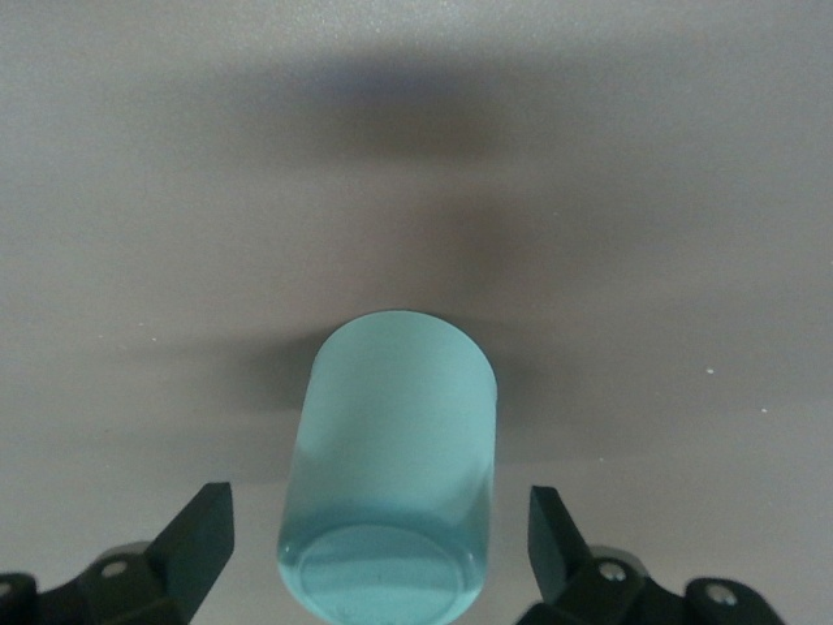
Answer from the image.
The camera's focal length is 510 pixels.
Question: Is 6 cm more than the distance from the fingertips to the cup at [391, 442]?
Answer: yes

